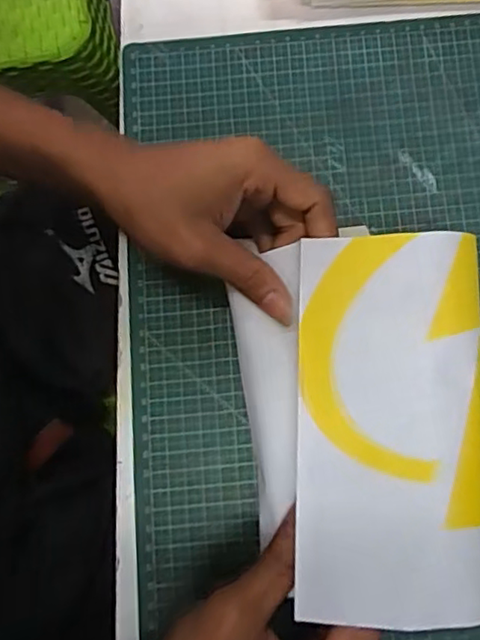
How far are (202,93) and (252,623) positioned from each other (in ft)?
0.961

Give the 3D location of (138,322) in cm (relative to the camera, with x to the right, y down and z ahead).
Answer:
(-5.8, -0.3, 38.0)

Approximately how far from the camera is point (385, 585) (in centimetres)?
27.7

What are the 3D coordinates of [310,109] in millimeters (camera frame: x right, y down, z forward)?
(46, -138, 364)

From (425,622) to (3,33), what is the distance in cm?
65.1

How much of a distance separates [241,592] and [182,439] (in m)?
0.097

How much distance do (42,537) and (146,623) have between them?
0.152 meters

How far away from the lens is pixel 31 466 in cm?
49.7

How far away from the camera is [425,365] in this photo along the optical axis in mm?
286

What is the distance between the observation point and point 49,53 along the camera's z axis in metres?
0.611

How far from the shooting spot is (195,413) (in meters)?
0.375

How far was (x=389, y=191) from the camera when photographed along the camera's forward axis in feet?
1.167

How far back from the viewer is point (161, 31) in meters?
0.378

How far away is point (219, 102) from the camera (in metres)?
0.373

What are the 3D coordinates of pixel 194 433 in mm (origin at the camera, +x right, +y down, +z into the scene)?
(-23, 61, 375)

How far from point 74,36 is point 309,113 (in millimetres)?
365

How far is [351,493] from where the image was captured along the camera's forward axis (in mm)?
291
